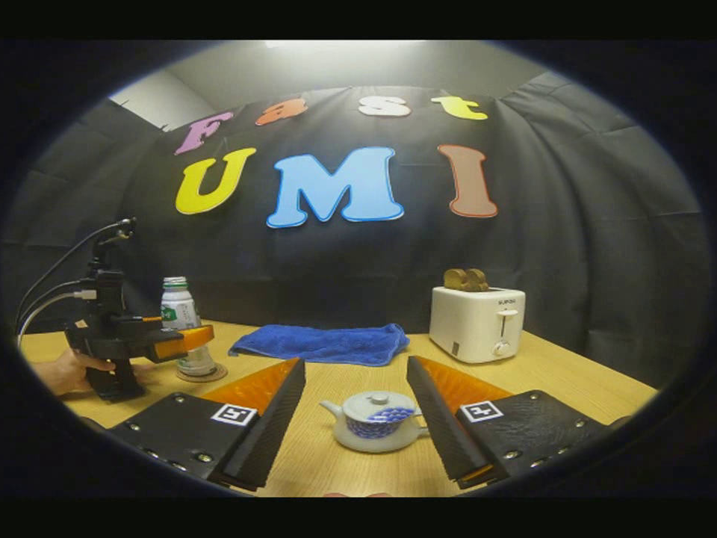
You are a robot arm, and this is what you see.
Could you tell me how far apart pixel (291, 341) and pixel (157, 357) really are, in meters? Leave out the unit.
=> 0.302
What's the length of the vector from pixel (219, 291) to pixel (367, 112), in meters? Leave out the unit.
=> 0.831
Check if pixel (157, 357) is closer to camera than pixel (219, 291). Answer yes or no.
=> Yes.
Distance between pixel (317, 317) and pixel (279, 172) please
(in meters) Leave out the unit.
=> 0.507
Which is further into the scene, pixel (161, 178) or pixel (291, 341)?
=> pixel (161, 178)
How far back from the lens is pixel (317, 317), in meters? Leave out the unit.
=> 0.629
